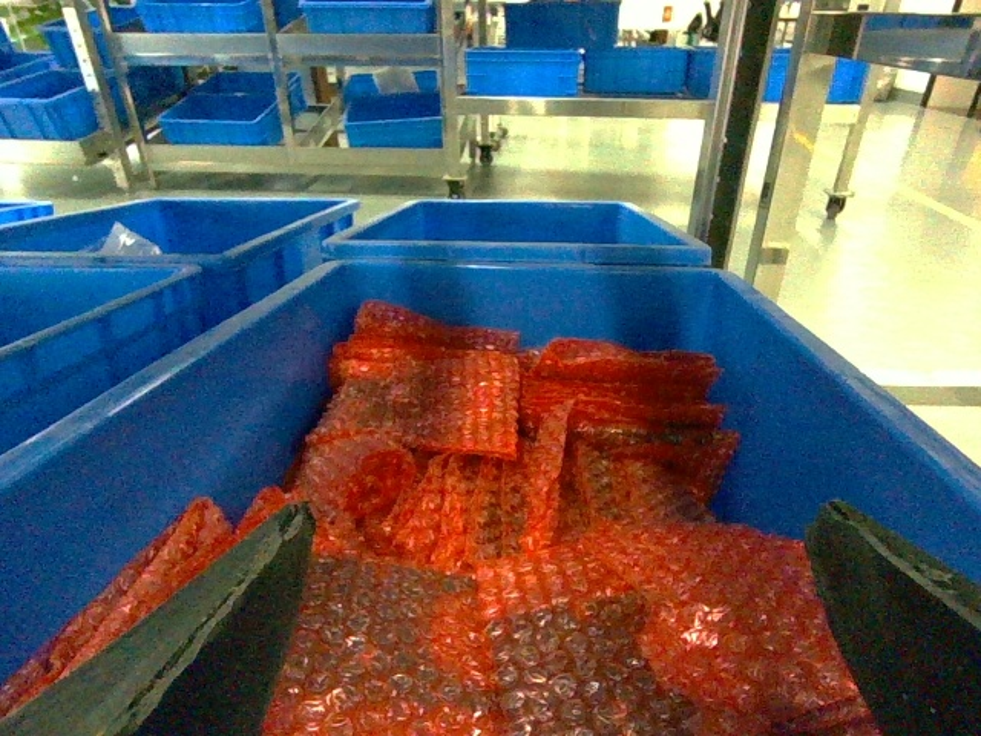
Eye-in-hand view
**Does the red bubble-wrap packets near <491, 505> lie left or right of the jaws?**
Left.

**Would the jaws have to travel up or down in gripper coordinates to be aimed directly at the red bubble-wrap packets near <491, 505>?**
Down.

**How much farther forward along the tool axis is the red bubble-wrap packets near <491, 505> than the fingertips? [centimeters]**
About 18.8 centimeters.

